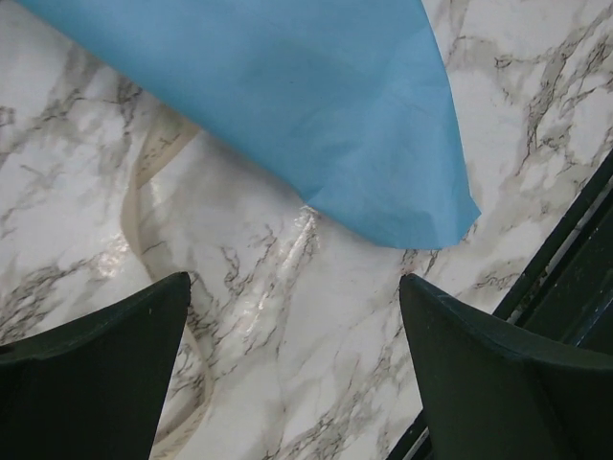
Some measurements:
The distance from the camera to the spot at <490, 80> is 25.2 centimetres.
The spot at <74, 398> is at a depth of 7.7 centimetres.
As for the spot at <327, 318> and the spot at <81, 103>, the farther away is the spot at <327, 318>.
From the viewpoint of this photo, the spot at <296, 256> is 25.4 centimetres away.
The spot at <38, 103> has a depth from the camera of 19.7 centimetres.
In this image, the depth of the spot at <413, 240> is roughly 22.9 centimetres.
